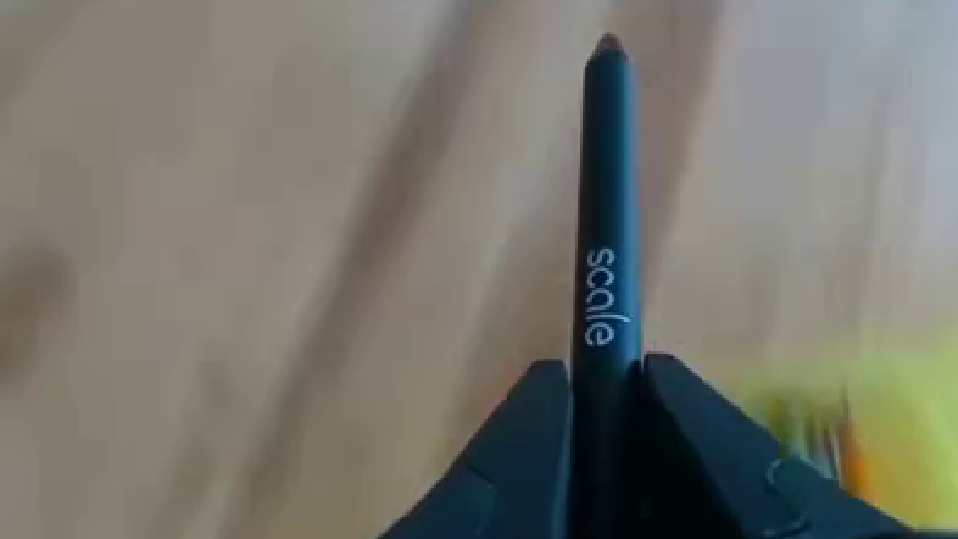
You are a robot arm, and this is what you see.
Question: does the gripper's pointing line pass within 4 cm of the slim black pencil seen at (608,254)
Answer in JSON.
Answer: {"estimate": true}

